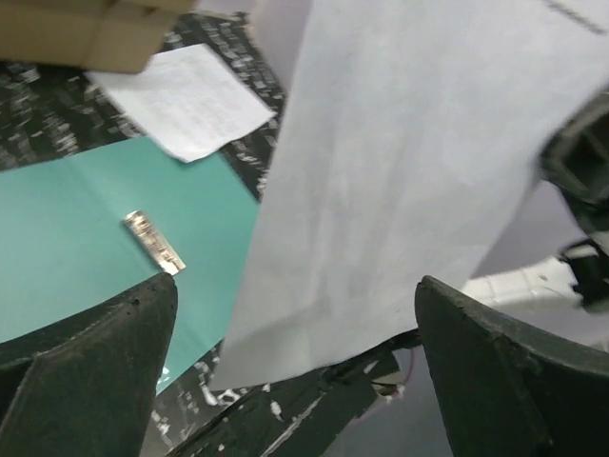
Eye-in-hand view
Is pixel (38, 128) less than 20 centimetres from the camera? no
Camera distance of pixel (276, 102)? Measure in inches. It's 35.7 inches away.
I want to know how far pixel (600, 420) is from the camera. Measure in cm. 5.8 centimetres or so.
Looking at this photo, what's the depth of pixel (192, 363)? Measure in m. 0.489 metres, roughly.
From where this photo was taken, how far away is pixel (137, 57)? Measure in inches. I'd estimate 25.0 inches.
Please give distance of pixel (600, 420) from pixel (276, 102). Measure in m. Approximately 0.908 metres.
